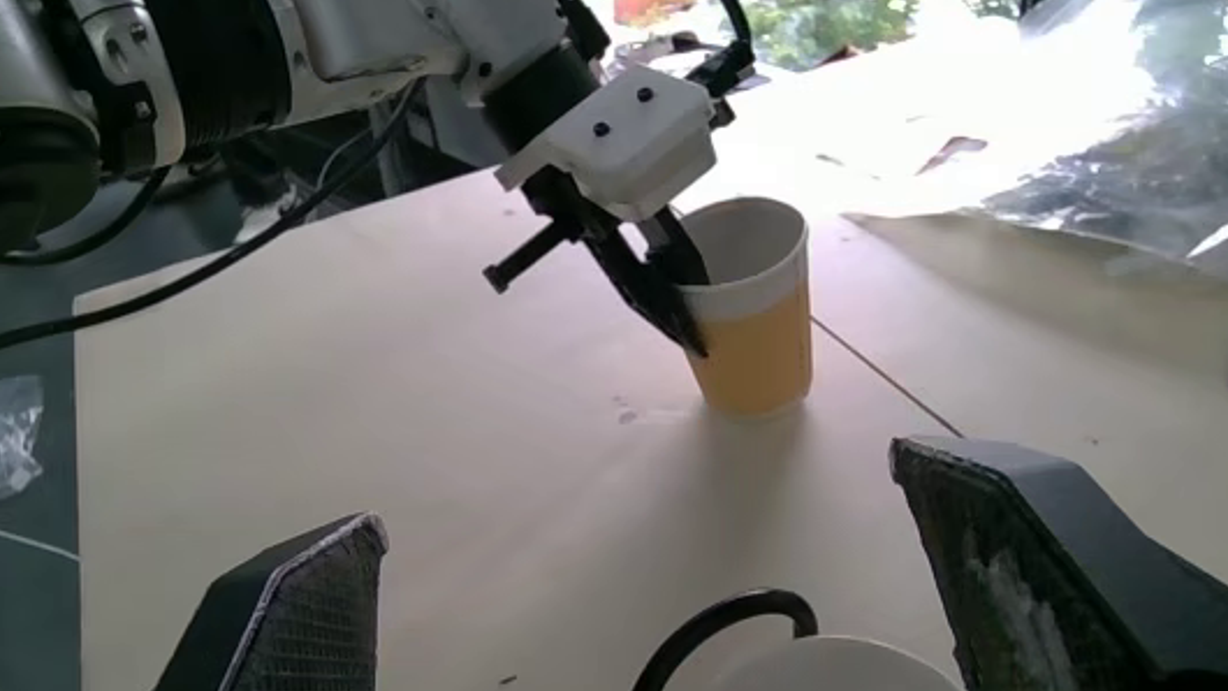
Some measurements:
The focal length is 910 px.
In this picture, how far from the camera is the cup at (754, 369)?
0.431m.
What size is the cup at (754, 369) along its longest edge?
0.105m.
